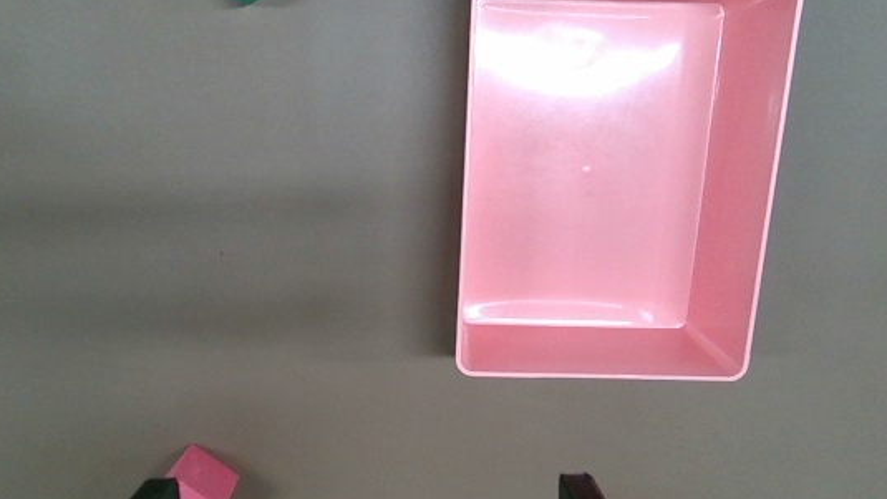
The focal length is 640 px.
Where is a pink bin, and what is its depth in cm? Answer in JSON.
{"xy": [629, 82], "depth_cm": 57.0}
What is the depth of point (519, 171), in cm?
58.9
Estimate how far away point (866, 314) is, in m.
0.618
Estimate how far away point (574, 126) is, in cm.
57.9
